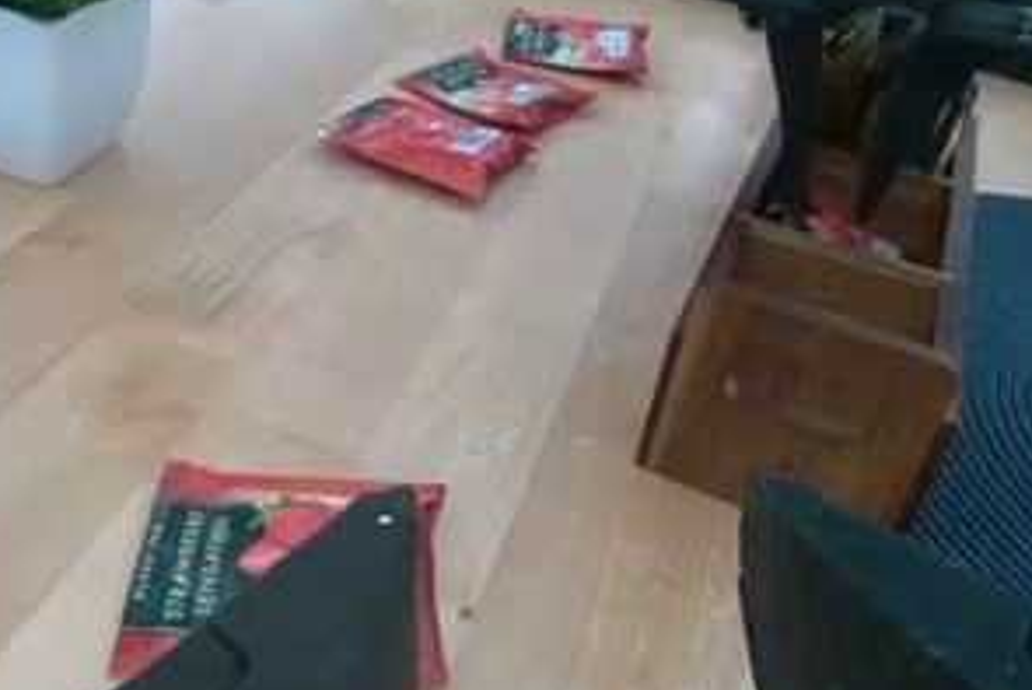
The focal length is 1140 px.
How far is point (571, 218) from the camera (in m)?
0.457
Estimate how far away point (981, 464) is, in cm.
36.4
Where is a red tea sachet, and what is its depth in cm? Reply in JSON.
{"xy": [578, 43], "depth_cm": 60.2}
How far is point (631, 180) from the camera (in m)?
0.494
